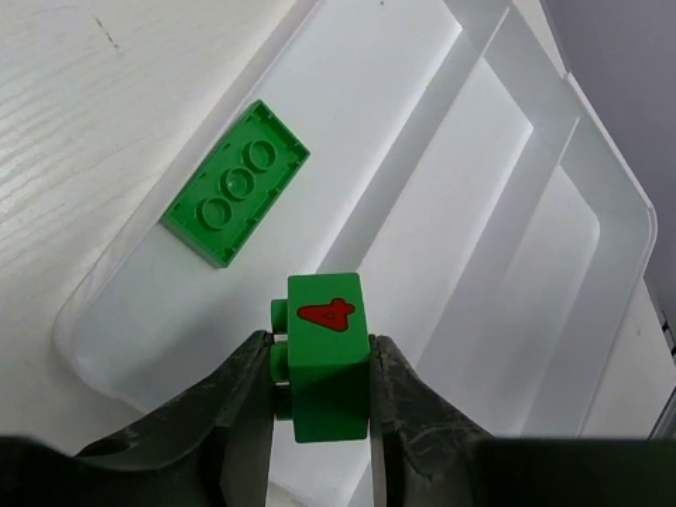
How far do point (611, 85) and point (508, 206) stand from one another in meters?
0.181

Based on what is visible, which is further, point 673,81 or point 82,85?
point 673,81

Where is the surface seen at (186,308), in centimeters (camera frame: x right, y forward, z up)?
(-6.0, 22.1, -2.2)

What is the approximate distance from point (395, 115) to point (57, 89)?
0.516ft

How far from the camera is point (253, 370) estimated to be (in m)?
0.112

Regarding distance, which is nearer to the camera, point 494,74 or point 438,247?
point 438,247

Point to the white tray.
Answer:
(538,225)

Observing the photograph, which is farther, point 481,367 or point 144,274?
point 481,367

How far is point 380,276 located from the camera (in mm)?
278

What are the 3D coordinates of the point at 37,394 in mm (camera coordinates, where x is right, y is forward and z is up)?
(-105, 191, -49)

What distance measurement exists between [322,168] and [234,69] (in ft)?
0.188

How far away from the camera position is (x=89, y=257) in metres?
0.203

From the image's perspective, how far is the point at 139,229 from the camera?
8.26 inches

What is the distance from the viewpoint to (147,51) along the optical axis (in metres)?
0.219

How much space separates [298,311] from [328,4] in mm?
183

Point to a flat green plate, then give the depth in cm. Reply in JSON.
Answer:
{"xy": [237, 184], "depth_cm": 22.7}

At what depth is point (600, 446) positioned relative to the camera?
33 mm

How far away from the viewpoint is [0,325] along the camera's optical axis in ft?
0.611

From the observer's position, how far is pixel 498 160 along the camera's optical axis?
0.335 meters
